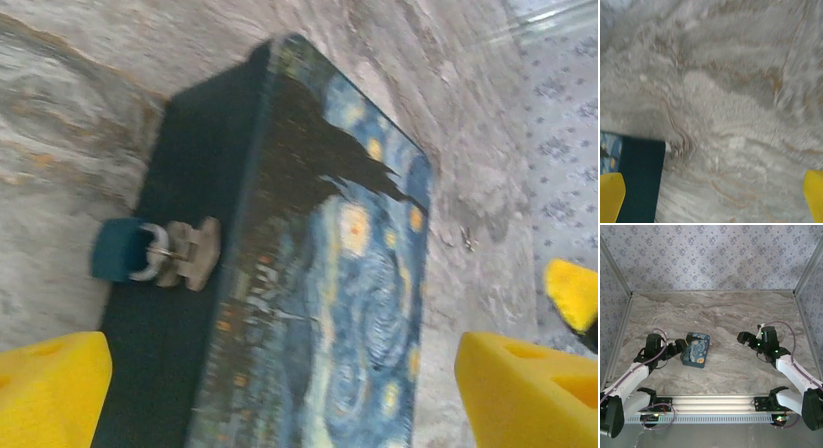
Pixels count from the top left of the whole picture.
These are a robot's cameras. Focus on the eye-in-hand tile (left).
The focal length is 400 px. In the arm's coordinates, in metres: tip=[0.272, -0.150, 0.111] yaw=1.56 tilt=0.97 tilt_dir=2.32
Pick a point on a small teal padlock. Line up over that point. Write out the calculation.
Small teal padlock: at (120, 249)
Going straight down, the gripper lands at: (204, 338)
Gap right in the picture: about -0.003 m
Gap up in the picture: about 0.026 m
Picture right, in the arm's axes = (cos(yaw), sin(yaw)) = (cos(1.56), sin(1.56)) = (0.011, 1.000)
Picture up, in the arm's axes = (-sin(yaw), cos(yaw)) = (-1.000, 0.011)
Move = gap right * picture right + gap up * picture up = -0.003 * (0.011, 1.000) + 0.026 * (-1.000, 0.011) = (-0.026, -0.003) m
Target = tip + move = (0.272, -0.150) + (-0.026, -0.003) = (0.246, -0.153) m
Length of the move = sqrt((-0.026)^2 + (-0.003)^2) = 0.026 m
Already lined up (within 0.02 m)? 0.026 >= 0.02, so no
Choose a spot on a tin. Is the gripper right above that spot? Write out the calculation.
Tin: at (333, 265)
Going straight down, the gripper lands at: (204, 338)
Gap right in the picture: about 0.054 m
Gap up in the picture: about 0.021 m
Picture right, in the arm's axes = (cos(yaw), sin(yaw)) = (cos(1.56), sin(1.56)) = (0.011, 1.000)
Picture up, in the arm's axes = (-sin(yaw), cos(yaw)) = (-1.000, 0.011)
Move = gap right * picture right + gap up * picture up = 0.054 * (0.011, 1.000) + 0.021 * (-1.000, 0.011) = (-0.020, 0.054) m
Target = tip + move = (0.272, -0.150) + (-0.020, 0.054) = (0.252, -0.096) m
Length of the move = sqrt((-0.020)^2 + 0.054^2) = 0.058 m
Lined up (within 0.02 m)? 0.058 >= 0.02, so no
